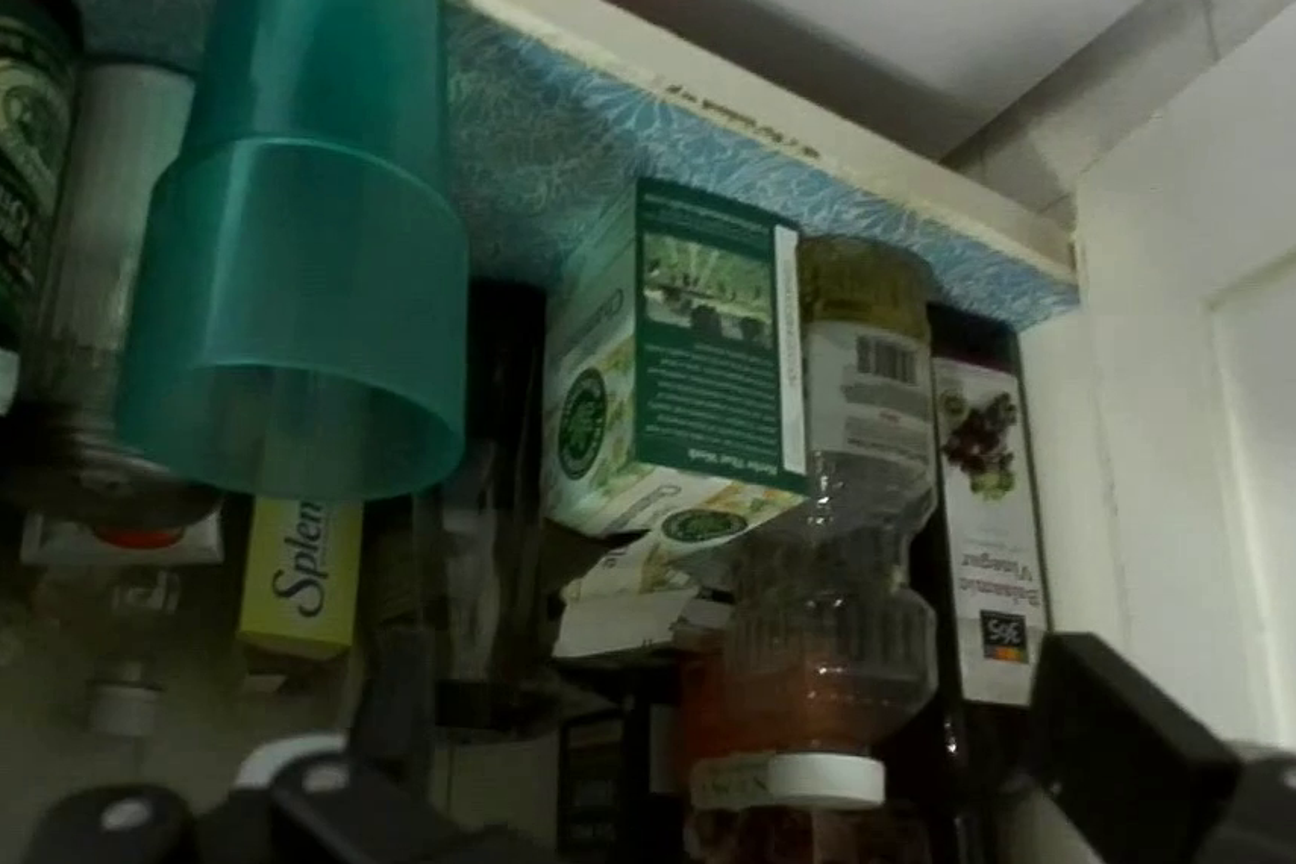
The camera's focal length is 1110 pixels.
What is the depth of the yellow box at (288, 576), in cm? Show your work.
True size ~ 4.8 cm
Edges: (244, 572), (359, 583)
Apparent size = sqrt((359 - 244)**2 + (583 - 572)**2) = 116 px
Distance from the camera = focal length * true size / apparent size = 1110 * 4.8 / 116 = 45.9 cm
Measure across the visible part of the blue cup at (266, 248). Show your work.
True size ~ 8.0 cm
Edges: (142, 245), (467, 253)
Apparent size = sqrt((467 - 142)**2 + (253 - 245)**2) = 325 px
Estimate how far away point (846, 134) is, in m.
0.393
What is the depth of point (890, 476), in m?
0.396
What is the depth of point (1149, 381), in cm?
38.5
